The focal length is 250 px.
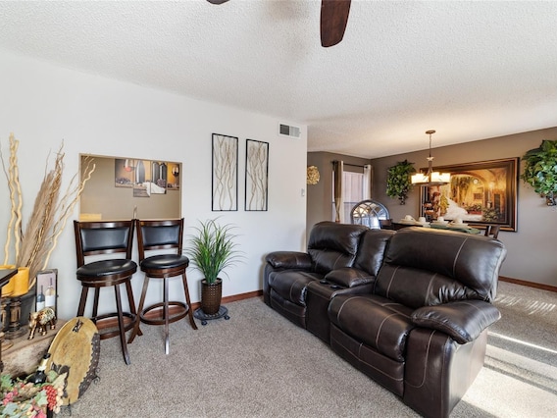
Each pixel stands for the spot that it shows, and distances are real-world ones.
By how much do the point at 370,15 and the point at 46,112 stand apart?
9.17 feet

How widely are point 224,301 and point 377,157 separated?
5.41 meters

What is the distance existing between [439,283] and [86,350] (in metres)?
2.55

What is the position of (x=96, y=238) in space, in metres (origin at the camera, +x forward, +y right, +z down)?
(2.18, -1.64, 0.27)

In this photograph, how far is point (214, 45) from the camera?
1939 millimetres

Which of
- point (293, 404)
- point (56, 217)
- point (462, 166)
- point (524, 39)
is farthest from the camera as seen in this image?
point (462, 166)

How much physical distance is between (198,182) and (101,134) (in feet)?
3.47

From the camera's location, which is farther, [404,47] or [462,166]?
[462,166]

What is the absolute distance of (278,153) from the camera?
12.0 feet

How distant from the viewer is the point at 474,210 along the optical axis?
4826 mm

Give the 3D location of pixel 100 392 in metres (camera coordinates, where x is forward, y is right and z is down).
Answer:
(1.61, -1.19, 1.22)

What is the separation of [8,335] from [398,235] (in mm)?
3007

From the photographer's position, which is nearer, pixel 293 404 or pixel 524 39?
pixel 293 404

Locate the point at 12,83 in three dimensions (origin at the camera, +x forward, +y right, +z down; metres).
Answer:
(2.07, -2.29, -1.08)

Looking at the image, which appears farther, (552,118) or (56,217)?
(552,118)

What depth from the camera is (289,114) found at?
344cm

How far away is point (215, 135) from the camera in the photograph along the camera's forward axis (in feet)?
10.1

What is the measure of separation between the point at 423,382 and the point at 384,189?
5.50 meters

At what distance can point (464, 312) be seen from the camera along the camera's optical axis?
4.95 feet

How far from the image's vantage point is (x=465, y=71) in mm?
2328

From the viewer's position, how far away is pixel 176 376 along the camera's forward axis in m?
1.79

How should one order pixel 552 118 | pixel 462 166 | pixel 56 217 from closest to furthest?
1. pixel 56 217
2. pixel 552 118
3. pixel 462 166

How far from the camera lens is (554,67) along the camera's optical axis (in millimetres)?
2259
